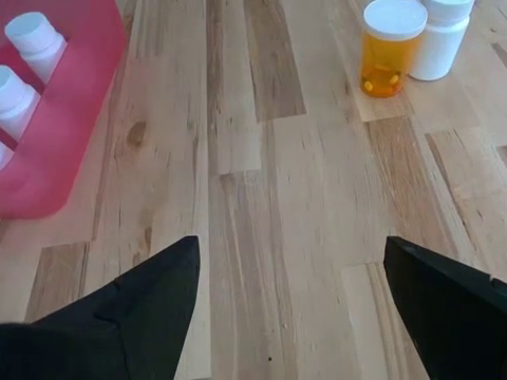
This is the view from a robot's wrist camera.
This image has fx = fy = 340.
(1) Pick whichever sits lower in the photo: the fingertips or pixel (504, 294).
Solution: pixel (504, 294)
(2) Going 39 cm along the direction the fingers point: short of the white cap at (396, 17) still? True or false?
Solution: false
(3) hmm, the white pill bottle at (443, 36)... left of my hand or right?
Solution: right
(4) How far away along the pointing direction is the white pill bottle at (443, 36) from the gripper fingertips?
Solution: 192 mm
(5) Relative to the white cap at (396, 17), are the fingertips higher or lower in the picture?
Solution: lower
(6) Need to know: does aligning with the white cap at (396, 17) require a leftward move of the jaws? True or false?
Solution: false
